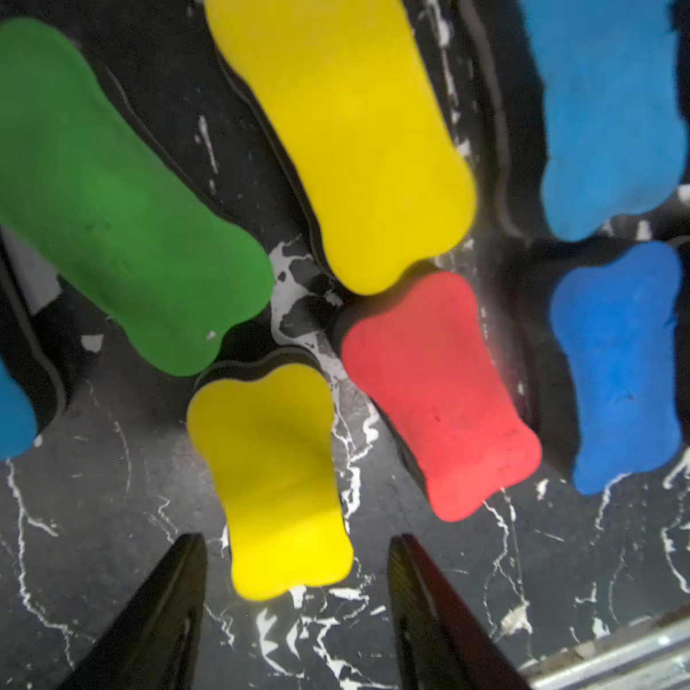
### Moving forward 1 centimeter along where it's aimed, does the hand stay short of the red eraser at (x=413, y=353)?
Yes.

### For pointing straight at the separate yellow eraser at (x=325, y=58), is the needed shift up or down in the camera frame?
I'd say up.

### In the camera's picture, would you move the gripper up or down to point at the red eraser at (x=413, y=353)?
In the picture, up.

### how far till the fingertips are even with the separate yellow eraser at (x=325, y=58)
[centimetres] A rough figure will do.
About 3 centimeters.

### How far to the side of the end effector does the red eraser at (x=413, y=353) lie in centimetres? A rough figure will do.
Roughly 3 centimeters right.

